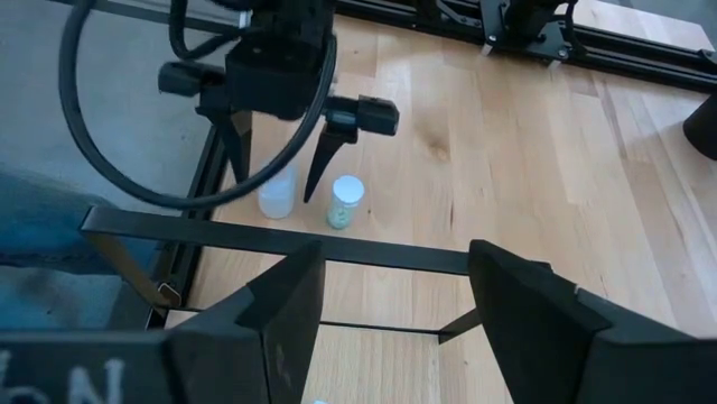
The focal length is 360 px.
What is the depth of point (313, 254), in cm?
9.9
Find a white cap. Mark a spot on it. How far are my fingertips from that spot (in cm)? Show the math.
Where the fingertips would meet: at (392, 263), depth ≈ 10.9 cm
White cap: at (347, 185), depth ≈ 30.6 cm
Ahead = object depth - fingertip depth = 30.6 - 10.9 = 19.7 cm
Right of the fingertips ≈ -1.8 cm
Down from the fingertips ≈ -3.1 cm
Straight-line distance = sqrt(ahead^2 + right^2 + down^2) = sqrt(19.7^2 + (-1.8)^2 + (-3.1)^2) = 20.0 cm
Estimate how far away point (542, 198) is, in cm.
41.7
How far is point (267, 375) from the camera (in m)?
0.07
